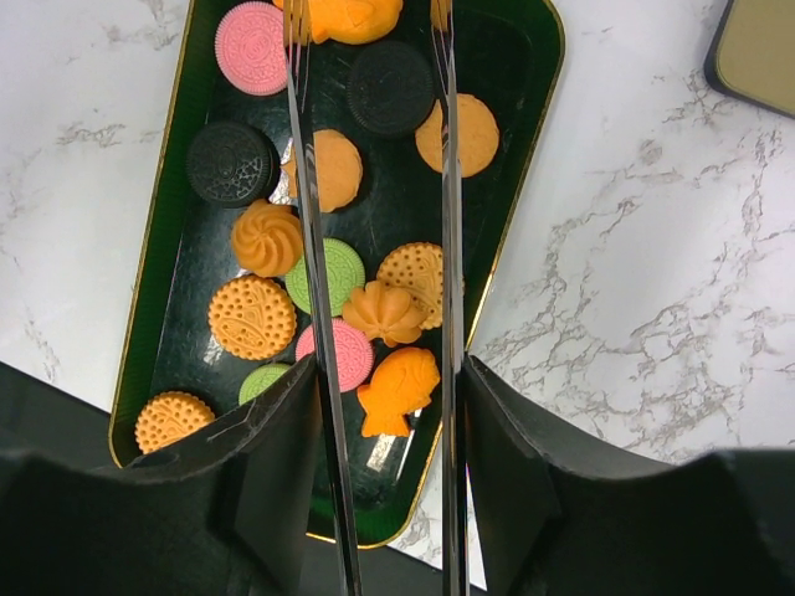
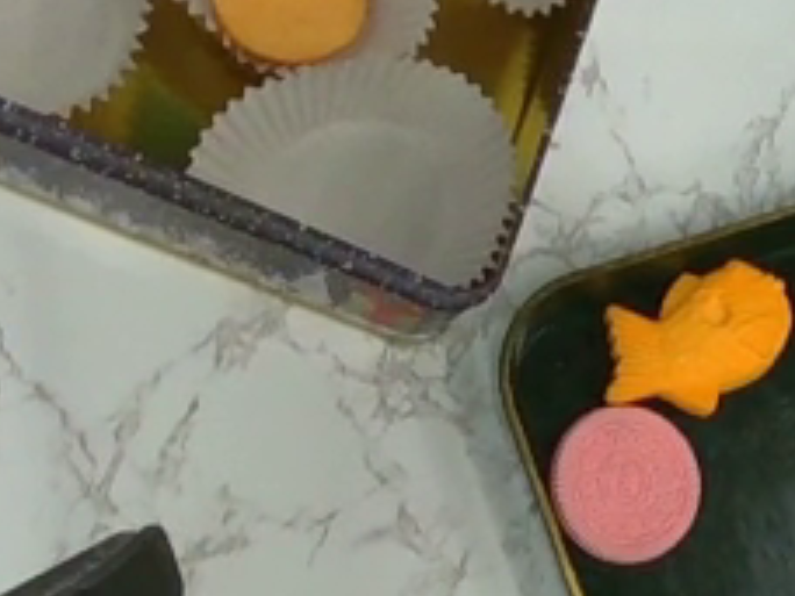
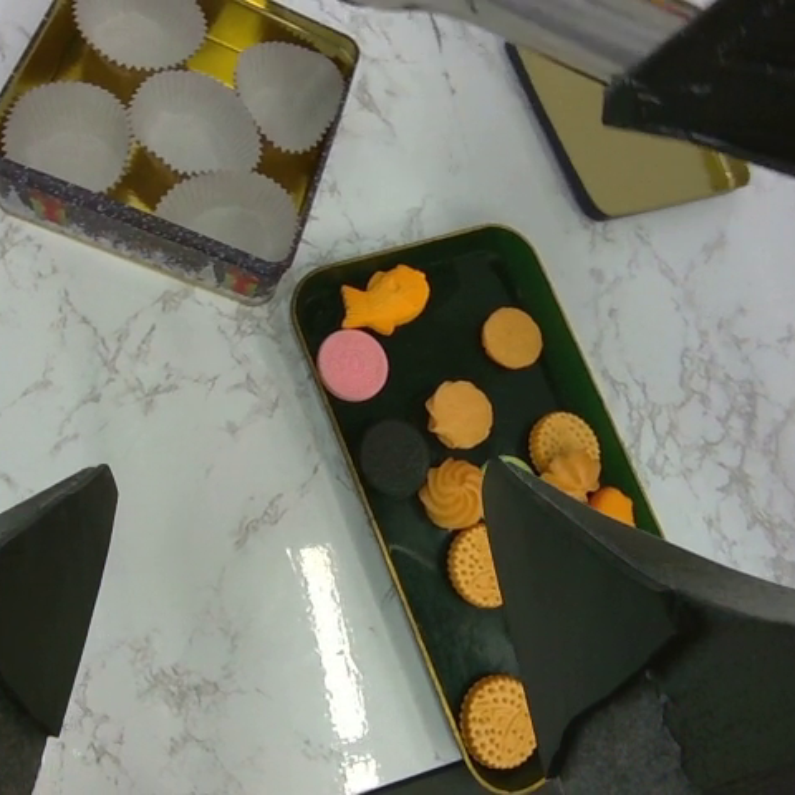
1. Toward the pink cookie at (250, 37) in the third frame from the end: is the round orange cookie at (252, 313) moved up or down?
Up
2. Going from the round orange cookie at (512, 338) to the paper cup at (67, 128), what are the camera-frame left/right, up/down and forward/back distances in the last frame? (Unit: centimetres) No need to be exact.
Left 27 centimeters, up 11 centimeters and back 6 centimeters
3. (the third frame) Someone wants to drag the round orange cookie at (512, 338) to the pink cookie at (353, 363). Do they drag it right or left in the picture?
Left
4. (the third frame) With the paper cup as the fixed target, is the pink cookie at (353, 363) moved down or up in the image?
Up
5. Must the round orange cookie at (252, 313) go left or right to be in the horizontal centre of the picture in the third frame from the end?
Right
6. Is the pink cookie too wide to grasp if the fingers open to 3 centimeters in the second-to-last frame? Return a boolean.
True
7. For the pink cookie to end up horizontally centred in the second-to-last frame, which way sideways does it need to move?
Left
